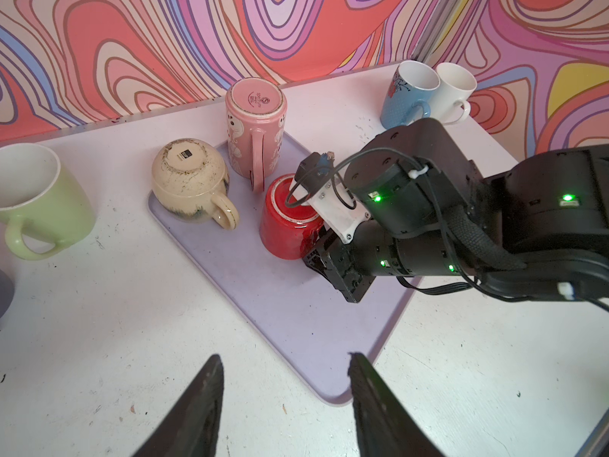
- If a robot told to pick up whichever of the red mug located at x=288, y=226 or the beige mug located at x=189, y=167 is on the right grabbed the wrong one, which did it grab?
= the beige mug
- Measuring horizontal pixel position from the image's left edge, is the red mug located at x=288, y=226 farther from that edge than the beige mug located at x=189, y=167?
= yes
- Reading the image line by line, starting at the top like a page of text, which of the red mug located at x=288, y=226 or the pink mug located at x=255, y=99 comes earlier?
= the pink mug
